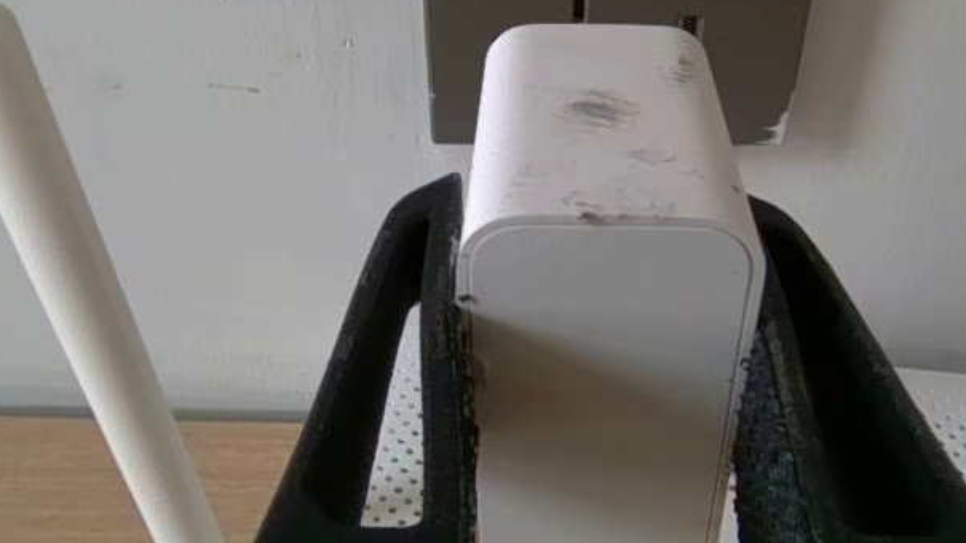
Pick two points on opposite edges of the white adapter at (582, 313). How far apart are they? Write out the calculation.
True size ≈ 2.9 cm
Endpoints: (468, 313), (757, 313)
Size in pixels = 757 - 468 = 289 px
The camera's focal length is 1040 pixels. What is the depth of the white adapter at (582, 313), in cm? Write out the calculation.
Depth = focal length * true size / size in pixels = 1040 * 2.9 / 289 = 10.4 cm
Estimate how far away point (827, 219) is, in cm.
26.8
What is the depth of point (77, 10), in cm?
23.9
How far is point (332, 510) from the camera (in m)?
0.081
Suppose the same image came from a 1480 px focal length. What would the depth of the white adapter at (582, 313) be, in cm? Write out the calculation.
Depth = focal length * true size / size in pixels = 1480 * 2.9 / 289 = 14.9 cm
